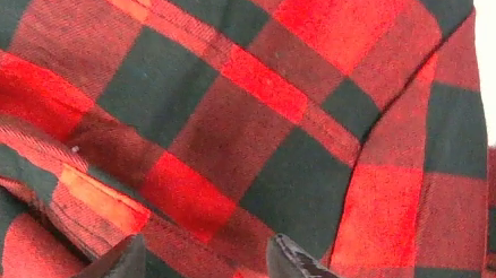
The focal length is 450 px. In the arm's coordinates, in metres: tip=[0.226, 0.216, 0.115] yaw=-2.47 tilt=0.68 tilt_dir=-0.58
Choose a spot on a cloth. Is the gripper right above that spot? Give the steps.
Cloth: at (207, 80)
Spot straight below the gripper: (224, 213)
Gap right in the image ≈ -0.007 m
Gap up in the image ≈ 0.052 m
Image right, in the arm's axes = (cos(yaw), sin(yaw)) = (cos(-2.47), sin(-2.47)) = (-0.783, -0.622)
Image up, in the arm's axes = (-sin(yaw), cos(yaw)) = (0.622, -0.783)
Move = gap right · image right + gap up · image up = -0.007 · (-0.783, -0.622) + 0.052 · (0.622, -0.783) = (0.038, -0.036) m
Goal = tip + move = (0.226, 0.216) + (0.038, -0.036) = (0.264, 0.180) m
Length of the move = √(0.038² + (-0.036)²) = 0.052 m
Lined up (within 0.02 m)? 0.052 ≥ 0.02, so no
